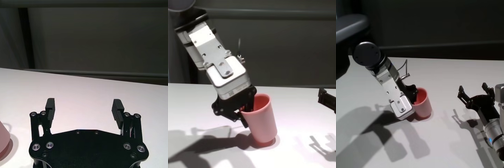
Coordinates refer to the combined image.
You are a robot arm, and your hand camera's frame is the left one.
Which of the spot at pixel (x=56, y=138) and the spot at pixel (x=164, y=57) is the camera farther from?
The spot at pixel (x=164, y=57).

Find the depth of the spot at pixel (x=40, y=157). Use cm.
9.3 centimetres.

From where the camera stands, is the spot at pixel (x=161, y=92) or the spot at pixel (x=157, y=52) closer?
The spot at pixel (x=161, y=92).

